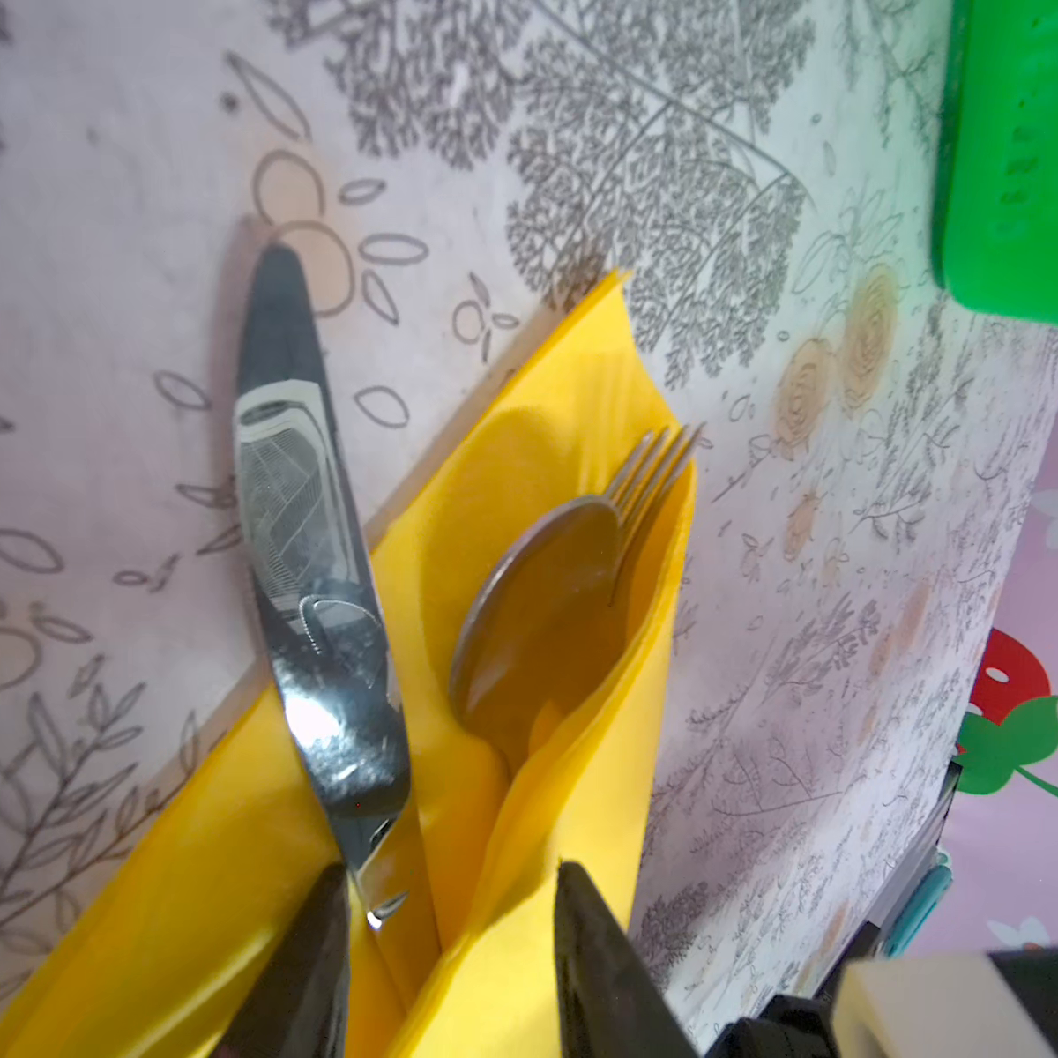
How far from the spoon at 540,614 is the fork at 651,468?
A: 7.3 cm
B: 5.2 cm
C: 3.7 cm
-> C
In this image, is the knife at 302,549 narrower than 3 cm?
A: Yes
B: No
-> A
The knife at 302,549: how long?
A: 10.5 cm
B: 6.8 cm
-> A
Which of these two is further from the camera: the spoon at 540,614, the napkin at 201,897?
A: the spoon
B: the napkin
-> A
